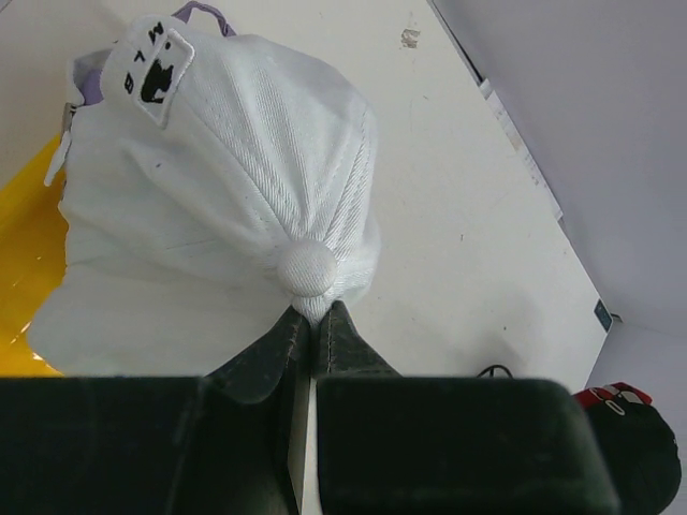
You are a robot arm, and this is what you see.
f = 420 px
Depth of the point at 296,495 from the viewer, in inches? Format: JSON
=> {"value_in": 3.3}
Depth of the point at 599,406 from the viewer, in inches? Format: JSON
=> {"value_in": 20.6}
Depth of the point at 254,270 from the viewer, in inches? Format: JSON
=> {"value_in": 5.3}
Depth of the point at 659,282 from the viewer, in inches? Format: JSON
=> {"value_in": 30.9}
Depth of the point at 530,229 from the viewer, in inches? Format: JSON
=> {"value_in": 27.6}
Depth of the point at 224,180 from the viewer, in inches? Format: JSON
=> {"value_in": 4.9}
